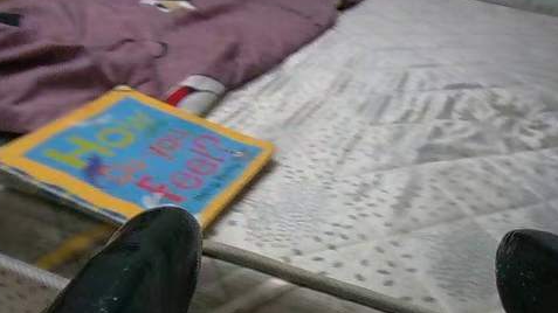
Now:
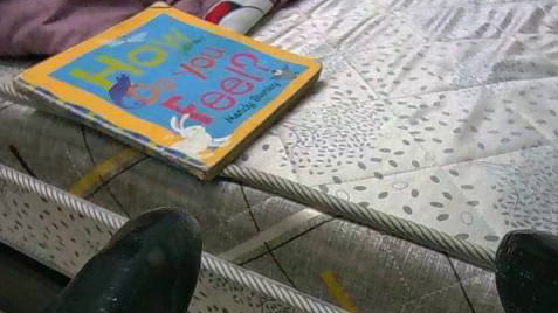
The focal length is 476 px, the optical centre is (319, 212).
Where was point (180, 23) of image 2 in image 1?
[143, 106]
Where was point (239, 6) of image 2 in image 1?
[195, 90]
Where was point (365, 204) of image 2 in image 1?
[323, 273]
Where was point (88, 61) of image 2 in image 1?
[59, 141]
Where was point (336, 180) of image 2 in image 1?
[296, 252]
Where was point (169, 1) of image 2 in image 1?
[131, 85]
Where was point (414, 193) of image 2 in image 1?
[363, 262]
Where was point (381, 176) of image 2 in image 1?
[335, 248]
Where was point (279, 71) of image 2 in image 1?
[238, 153]
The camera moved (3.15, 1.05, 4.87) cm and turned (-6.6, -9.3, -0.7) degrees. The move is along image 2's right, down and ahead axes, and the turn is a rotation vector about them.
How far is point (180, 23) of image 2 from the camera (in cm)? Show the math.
In image 1: (143, 106)
Lens distortion: small
Corrected for the turn = (143, 106) rotated by (6.6, 9.3, 0.7) degrees = (224, 51)
Shift in x = 224 − 180 = 44 px
Pixels from centre = 224 − 319 = -95 px
Depth = (focal length × move right − pixels from centre × move ahead) / shift = (476 × 3.15 − (-95) × 4.87) / 44 = (1499.4 − (-462.65)) / 44 = 1962.05 / 44 = 44.6 cm
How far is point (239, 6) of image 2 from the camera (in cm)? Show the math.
In image 1: (195, 90)
Lens distortion: small
Corrected for the turn = (195, 90) rotated by (6.6, 9.3, 0.7) degrees = (274, 33)
Shift in x = 274 − 239 = 35 px
Pixels from centre = 274 − 319 = -45 px
Depth = (focal length × move right − pixels from centre × move ahead) / shift = (476 × 3.15 − (-45) × 4.87) / 35 = (1499.4 − (-219.15)) / 35 = 1718.55 / 35 = 49.1 cm
